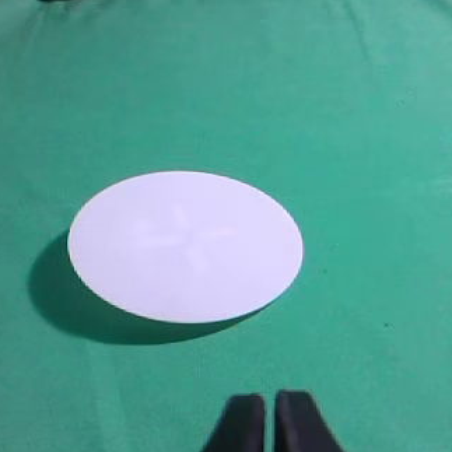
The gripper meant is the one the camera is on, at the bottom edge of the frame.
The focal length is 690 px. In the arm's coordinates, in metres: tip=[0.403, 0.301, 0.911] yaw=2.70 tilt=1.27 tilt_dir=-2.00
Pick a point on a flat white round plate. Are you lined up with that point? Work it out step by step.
Flat white round plate: pixel (186, 246)
Spot straight below the gripper: below the picture
Error right in the picture ≈ -0.044 m
Error up in the picture ≈ 0.198 m
Picture right, in the arm's axes = (cos(yaw), sin(yaw)) = (cos(2.70), sin(2.70)) = (-0.904, 0.427)
Picture up, in the arm's axes = (-sin(yaw), cos(yaw)) = (-0.427, -0.904)
Move = error right × picture right + error up × picture up = -0.044 × (-0.904, 0.427) + 0.198 × (-0.427, -0.904) = (-0.045, -0.198) m
Goal = tip + move = (0.403, 0.301) + (-0.045, -0.198) = (0.358, 0.103) m
Length of the move = √((-0.045)² + (-0.198)²) = 0.203 m
Lined up (within 0.02 m)? 0.203 ≥ 0.02, so no
